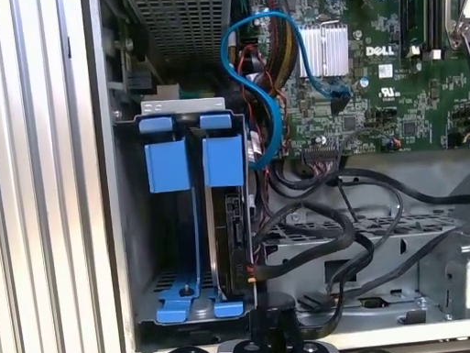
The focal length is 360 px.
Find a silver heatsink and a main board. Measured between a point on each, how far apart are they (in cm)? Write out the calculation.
Silver heatsink: at (327, 38), depth ≈ 31.8 cm
Main board: at (412, 103), depth ≈ 33.9 cm
Gap across the image ≈ 9.9 cm
Depth gap = 33.9 − 31.8 = 2.1 cm
Total distance = √(gap across the image² + depth gap²) = √(9.9² + 2.1²) = 10.1 cm
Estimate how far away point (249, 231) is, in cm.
20.9
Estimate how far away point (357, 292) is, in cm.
25.9
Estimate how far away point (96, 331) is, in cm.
35.2
